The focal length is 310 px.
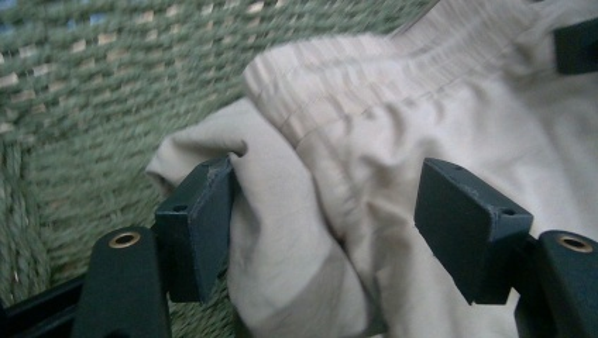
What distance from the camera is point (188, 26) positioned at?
14.2cm

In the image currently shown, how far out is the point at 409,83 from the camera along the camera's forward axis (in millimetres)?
160

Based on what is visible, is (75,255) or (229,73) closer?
(75,255)

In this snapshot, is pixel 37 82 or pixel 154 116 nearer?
pixel 37 82

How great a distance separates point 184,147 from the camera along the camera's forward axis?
109 millimetres

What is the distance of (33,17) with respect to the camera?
0.11 m

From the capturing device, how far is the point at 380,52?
16.4cm

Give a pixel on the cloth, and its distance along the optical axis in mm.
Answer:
[395,106], 139 mm

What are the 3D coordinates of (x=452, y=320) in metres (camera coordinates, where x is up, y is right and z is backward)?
(-0.051, 0.051, -0.102)

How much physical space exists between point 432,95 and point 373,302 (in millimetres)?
110

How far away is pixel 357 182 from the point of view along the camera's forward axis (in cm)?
11.6

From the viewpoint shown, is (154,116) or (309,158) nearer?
(309,158)

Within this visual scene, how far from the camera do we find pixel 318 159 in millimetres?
116

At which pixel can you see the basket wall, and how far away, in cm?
(83, 92), 14.1 cm

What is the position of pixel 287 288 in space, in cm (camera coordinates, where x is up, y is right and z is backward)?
(-3.9, -0.4, -10.0)

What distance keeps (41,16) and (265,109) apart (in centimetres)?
8.5

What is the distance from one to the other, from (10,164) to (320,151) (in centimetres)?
13.5

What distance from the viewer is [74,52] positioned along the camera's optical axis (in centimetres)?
12.3

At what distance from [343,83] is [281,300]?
0.09m
